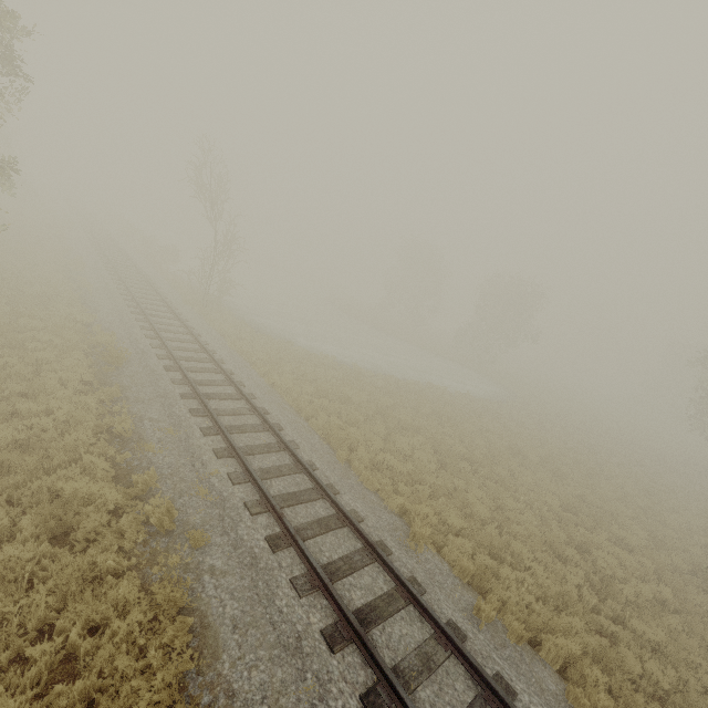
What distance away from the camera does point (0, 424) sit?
819 cm

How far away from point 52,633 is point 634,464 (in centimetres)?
3060

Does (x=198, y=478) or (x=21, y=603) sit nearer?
(x=21, y=603)

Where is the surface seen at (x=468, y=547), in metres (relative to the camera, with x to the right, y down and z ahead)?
(3.07, 5.18, 9.49)

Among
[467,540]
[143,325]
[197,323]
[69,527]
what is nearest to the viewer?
[69,527]

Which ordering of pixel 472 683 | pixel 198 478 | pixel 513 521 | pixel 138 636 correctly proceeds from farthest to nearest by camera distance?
pixel 513 521, pixel 198 478, pixel 472 683, pixel 138 636

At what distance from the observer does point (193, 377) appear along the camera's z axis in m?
12.4

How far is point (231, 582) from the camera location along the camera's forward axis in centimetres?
609

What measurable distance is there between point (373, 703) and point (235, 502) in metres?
4.24

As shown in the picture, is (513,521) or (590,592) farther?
(513,521)

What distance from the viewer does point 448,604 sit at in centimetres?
714

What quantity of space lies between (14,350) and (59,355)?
3.55 ft

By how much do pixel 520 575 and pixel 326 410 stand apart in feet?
28.3

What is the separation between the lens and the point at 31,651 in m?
4.59

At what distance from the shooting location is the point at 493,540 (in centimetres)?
987

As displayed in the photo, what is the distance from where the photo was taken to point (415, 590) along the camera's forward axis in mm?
6832

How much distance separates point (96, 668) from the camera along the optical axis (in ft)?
15.2

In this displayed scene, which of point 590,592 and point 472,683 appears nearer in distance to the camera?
point 472,683

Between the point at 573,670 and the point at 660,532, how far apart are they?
39.2 feet

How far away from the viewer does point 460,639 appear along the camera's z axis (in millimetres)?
6375

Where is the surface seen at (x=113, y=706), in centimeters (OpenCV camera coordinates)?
(-296, 433, 435)

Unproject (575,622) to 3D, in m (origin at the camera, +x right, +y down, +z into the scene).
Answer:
(5.03, 6.09, 8.03)
